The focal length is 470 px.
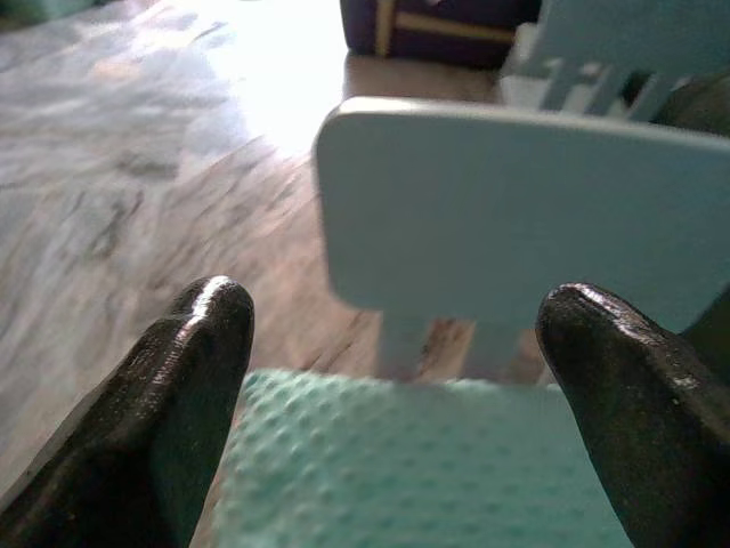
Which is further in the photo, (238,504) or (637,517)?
(238,504)

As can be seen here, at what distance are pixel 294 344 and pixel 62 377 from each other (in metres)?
0.44

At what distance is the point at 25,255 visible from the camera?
1046mm

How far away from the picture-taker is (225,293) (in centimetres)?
9.3

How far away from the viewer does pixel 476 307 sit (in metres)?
0.43

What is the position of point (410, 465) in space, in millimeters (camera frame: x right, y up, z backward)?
(30, -148, -349)

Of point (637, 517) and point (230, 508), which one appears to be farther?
point (230, 508)

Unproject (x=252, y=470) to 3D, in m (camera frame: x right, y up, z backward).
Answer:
(-0.091, -0.155, -0.356)

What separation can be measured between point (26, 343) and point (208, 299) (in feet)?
3.45

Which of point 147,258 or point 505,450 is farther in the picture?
point 147,258

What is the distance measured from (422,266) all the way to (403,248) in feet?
0.09

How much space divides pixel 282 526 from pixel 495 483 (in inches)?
6.20

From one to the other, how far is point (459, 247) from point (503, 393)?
13.4 centimetres

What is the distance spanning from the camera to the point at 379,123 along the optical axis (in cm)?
33.2

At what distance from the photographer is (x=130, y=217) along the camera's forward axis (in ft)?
3.78

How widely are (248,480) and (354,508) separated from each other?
8.6 centimetres

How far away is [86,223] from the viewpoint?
1129 millimetres

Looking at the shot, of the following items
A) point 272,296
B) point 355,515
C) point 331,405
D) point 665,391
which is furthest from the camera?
point 272,296

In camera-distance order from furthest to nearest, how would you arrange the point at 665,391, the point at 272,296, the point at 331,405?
1. the point at 272,296
2. the point at 331,405
3. the point at 665,391

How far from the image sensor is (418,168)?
0.35 metres

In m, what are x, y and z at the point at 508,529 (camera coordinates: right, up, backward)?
(0.096, -0.180, -0.319)

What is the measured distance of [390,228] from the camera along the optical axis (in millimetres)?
381

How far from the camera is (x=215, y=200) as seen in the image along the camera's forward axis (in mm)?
1219
